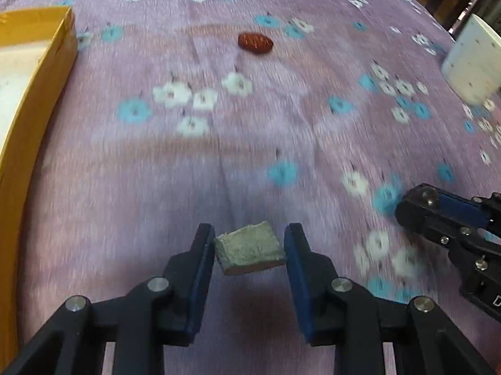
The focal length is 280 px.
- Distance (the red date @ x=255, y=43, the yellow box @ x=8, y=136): 19.2 centimetres
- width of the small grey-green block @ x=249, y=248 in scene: 2.5 centimetres
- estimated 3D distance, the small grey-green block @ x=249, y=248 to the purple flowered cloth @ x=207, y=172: 6.9 centimetres
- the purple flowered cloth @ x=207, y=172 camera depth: 16.1 centimetres
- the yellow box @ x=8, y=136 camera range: 10.1 centimetres
